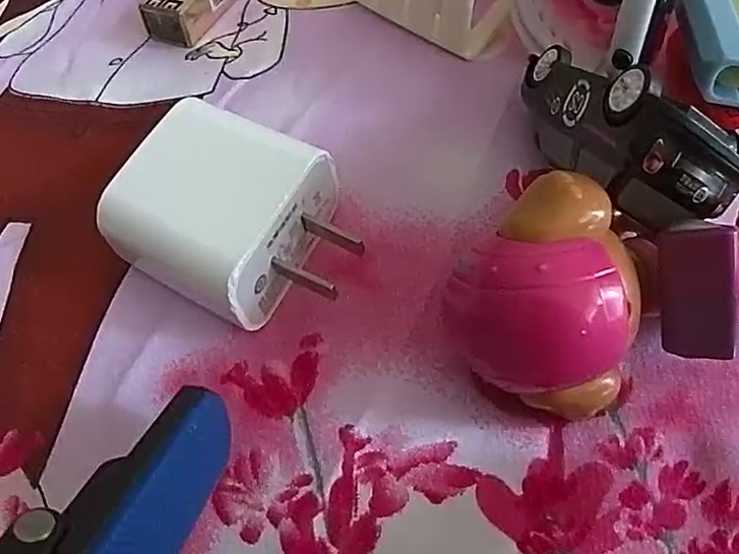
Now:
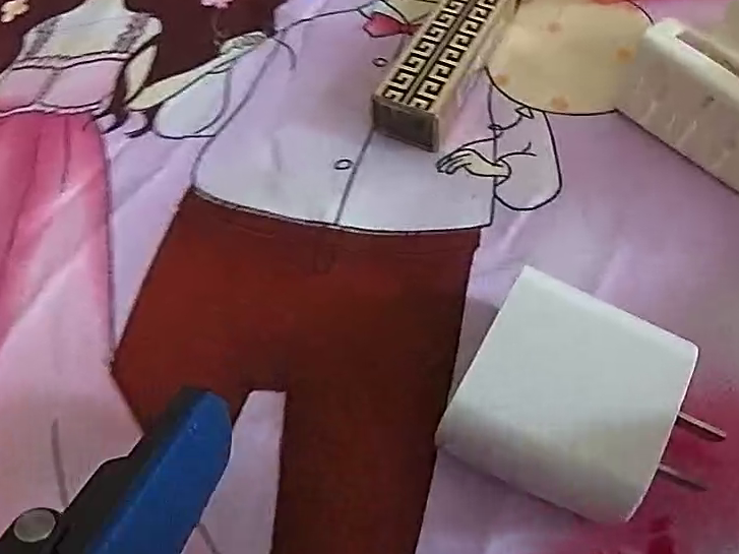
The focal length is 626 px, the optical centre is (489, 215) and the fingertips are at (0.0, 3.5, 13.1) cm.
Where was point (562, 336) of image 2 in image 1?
[198, 144]
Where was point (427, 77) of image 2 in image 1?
out of view
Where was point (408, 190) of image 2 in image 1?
[158, 75]
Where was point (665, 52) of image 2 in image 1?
out of view
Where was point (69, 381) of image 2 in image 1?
out of view
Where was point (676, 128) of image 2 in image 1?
[397, 5]
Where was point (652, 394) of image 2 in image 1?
[264, 188]
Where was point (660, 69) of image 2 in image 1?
out of view
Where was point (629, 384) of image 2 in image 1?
[245, 180]
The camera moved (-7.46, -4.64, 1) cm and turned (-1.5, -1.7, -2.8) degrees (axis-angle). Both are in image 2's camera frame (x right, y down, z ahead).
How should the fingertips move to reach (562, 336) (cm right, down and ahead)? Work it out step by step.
Same point in image 1: (198, 144)
Lens distortion: too large to triangulate
Depth ≈ 12.1 cm
Right of the camera = (x - centre x) · depth / focal length = (562 - 489) · 12.1 / 626 = 1.4 cm
Down from the camera = (y - centre y) · depth / focal length = (336 - 215) · 12.1 / 626 = 2.3 cm
From the fingertips = (right, down, depth) - fingertips = (1.4, 2.3, 12.1) - (0.0, 3.5, 13.1) = (1.4, -1.2, -1.0) cm
Between the fingers? maybe
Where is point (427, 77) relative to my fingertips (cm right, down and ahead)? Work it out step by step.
Same point in image 1: out of view, so can't triangulate
Depth ≈ 17.0 cm
Right of the camera = (x - centre x) · depth / focal length = (427 - 489) · 17.0 / 626 = -1.7 cm
Down from the camera = (y - centre y) · depth / focal length = (77 - 215) · 17.0 / 626 = -3.7 cm
From the fingertips = (right, down, depth) - fingertips = (-1.7, -3.7, 17.0) - (0.0, 3.5, 13.1) = (-1.7, -7.2, 3.9) cm
Between the fingers? no
